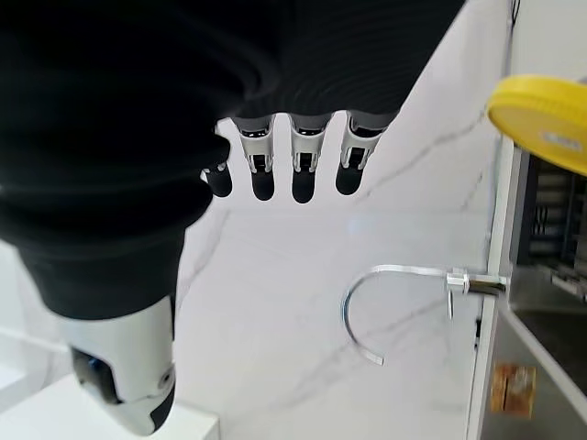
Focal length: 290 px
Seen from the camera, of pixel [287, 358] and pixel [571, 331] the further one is pixel [287, 358].
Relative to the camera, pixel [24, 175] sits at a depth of 4 centimetres.
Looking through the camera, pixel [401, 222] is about 68 centimetres away.
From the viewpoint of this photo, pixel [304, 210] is 75 centimetres away.
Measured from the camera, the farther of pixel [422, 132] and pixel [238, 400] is pixel [238, 400].
